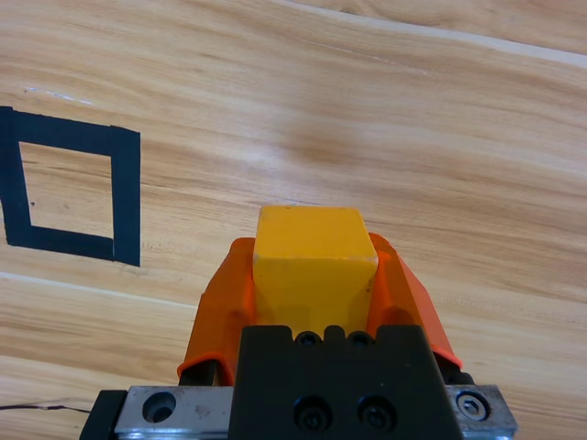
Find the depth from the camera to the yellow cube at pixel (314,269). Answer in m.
Roughly 0.118m from the viewpoint.
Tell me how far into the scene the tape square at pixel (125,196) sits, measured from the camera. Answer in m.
Roughly 0.249m from the viewpoint.
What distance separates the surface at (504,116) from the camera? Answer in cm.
21.5cm.
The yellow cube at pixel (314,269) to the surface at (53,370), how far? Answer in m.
Straight line: 0.327m.
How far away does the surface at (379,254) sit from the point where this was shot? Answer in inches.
Roughly 5.0in.
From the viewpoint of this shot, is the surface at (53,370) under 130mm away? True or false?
False
